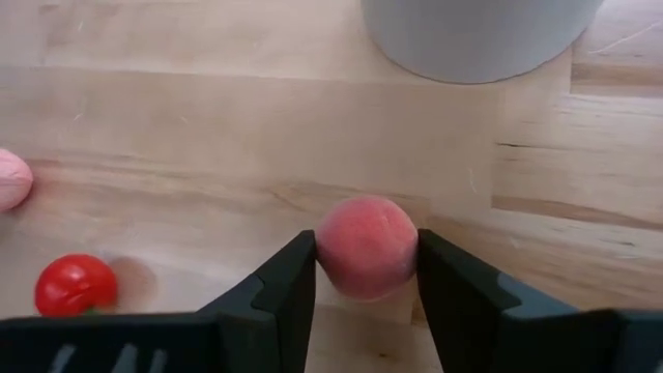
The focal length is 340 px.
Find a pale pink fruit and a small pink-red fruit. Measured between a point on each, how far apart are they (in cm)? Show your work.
Pale pink fruit: at (12, 178), depth ≈ 15.7 cm
Small pink-red fruit: at (367, 247), depth ≈ 9.4 cm
Difference in the image plane ≈ 16.3 cm
Depth difference = 15.7 - 9.4 = 6.3 cm
Distance = sqrt(difference in the image plane^2 + depth difference^2) = sqrt(16.3^2 + 6.3^2) = 17.5 cm
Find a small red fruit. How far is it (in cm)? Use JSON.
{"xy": [76, 285], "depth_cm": 12.7}
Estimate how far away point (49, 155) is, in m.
0.174
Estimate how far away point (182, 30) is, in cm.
17.8
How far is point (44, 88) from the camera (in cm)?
19.0
